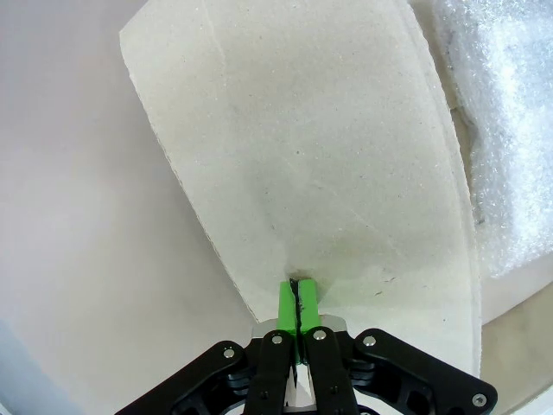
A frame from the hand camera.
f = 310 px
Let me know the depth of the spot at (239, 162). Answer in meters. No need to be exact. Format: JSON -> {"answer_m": 0.14}
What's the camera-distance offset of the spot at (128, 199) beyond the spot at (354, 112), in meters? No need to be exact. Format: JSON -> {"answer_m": 0.10}
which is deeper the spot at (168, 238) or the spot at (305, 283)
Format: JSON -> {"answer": "spot at (168, 238)"}
